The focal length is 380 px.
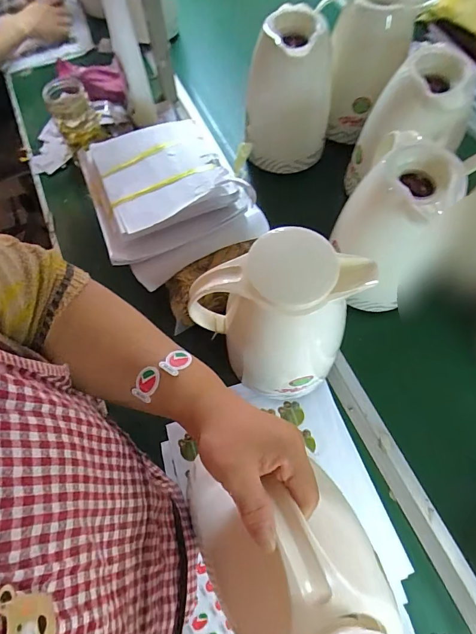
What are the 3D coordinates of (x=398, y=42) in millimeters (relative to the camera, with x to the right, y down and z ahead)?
(286, -489, 666)

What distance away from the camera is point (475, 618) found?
17.57 inches

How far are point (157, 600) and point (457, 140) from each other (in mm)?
705

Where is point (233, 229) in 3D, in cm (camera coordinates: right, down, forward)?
(-0.6, -13.4, 57.4)

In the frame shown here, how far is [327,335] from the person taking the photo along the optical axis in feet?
1.654

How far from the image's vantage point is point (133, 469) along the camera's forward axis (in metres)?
0.307

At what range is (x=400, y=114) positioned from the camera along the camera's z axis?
1.853 ft

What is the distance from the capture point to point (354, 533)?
0.332 meters

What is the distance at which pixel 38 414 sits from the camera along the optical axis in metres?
0.226

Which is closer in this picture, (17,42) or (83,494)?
(83,494)

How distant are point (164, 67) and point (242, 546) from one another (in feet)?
2.958

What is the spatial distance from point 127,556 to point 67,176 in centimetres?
72.7

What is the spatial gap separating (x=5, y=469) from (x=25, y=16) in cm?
120.9

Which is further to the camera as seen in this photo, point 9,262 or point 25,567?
point 9,262

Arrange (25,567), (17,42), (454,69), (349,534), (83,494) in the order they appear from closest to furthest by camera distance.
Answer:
(25,567)
(83,494)
(349,534)
(454,69)
(17,42)

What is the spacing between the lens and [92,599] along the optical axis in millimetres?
218

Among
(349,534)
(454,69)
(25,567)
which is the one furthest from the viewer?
(454,69)

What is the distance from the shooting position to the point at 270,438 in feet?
0.899

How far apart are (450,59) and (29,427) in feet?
2.276

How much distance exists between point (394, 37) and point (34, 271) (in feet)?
2.361

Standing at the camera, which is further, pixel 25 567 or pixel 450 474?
pixel 450 474

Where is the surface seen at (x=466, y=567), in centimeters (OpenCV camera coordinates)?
(28.3, 31.1, 47.2)

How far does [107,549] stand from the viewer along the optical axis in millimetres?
251
